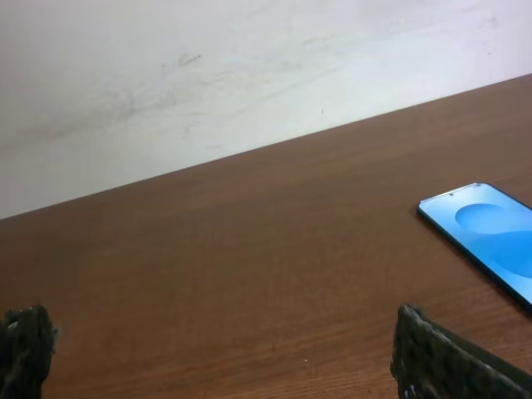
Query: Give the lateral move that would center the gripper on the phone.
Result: 23.5 cm right
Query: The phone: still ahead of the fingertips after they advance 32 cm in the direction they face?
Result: nope
